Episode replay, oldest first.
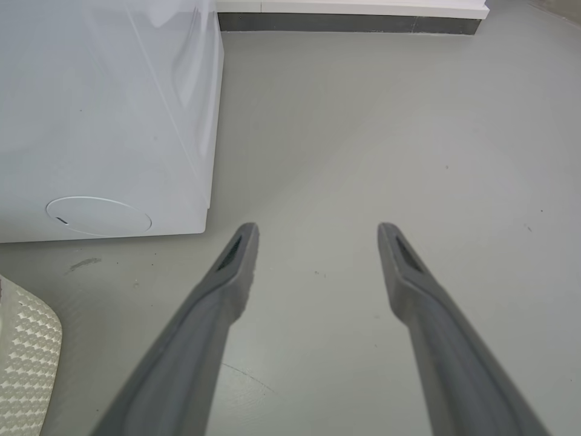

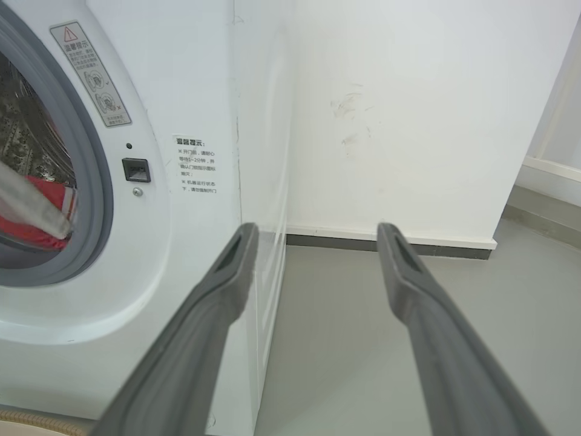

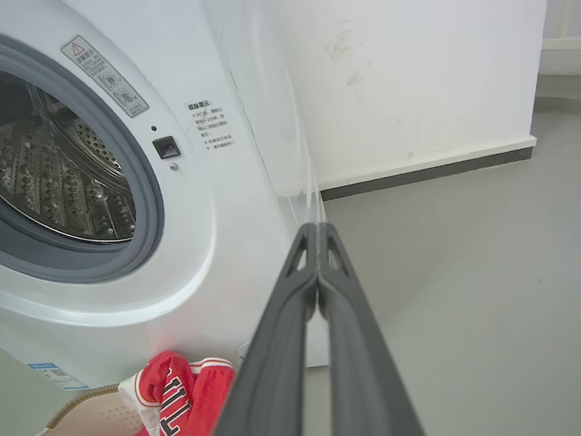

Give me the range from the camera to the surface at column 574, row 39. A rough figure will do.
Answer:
106 cm.
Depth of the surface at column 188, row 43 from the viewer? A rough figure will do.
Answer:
26 cm.
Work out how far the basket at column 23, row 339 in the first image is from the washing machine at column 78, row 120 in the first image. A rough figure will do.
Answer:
24 cm.
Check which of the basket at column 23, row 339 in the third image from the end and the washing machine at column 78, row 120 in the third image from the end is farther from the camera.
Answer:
The basket.
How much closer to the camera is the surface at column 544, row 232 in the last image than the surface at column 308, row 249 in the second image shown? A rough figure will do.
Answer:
35 cm.
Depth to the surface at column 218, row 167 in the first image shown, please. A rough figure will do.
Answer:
56 cm.
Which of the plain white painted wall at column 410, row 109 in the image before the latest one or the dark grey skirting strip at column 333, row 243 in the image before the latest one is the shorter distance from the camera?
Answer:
The plain white painted wall.
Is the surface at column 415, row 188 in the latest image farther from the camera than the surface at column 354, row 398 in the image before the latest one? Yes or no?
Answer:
Yes.
